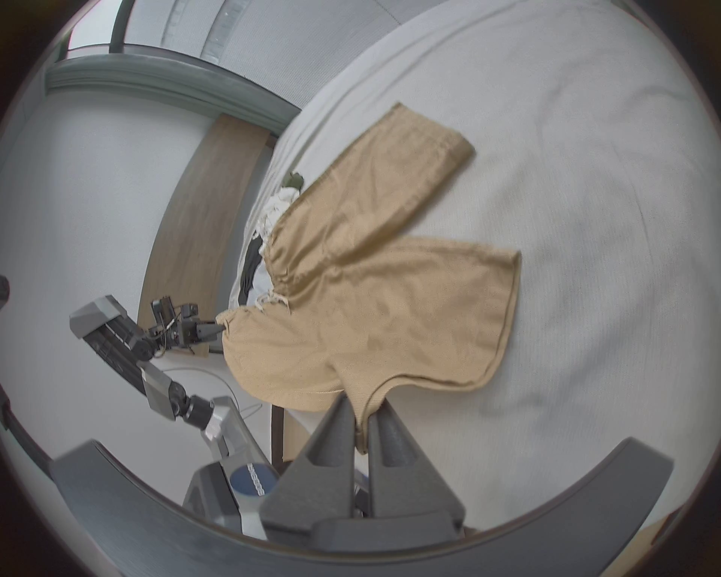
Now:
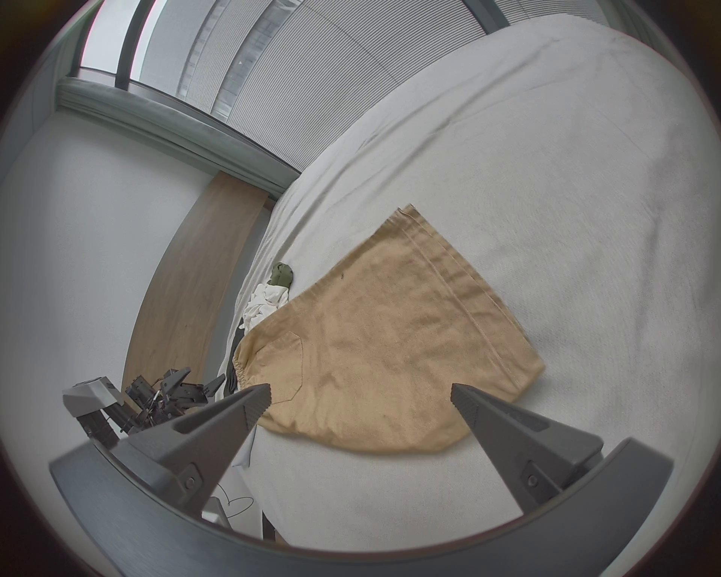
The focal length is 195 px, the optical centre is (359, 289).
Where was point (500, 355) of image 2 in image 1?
[453, 155]
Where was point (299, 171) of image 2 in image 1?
[299, 108]
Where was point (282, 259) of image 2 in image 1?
[292, 171]
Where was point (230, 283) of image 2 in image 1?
[238, 213]
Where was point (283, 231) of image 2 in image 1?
[290, 156]
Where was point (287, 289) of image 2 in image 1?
[299, 190]
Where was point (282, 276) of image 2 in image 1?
[294, 180]
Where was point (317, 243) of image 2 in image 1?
[325, 148]
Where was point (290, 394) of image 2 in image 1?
[306, 246]
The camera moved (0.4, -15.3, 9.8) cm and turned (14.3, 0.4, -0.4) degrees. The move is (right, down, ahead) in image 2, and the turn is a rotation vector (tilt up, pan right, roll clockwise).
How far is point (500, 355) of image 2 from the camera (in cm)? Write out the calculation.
Same point in image 1: (453, 155)
Lens distortion: too large to triangulate
Depth ~ 12.2 cm
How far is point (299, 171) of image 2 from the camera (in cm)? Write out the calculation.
Same point in image 1: (299, 108)
Lens distortion: too large to triangulate
Depth ~ 115.8 cm
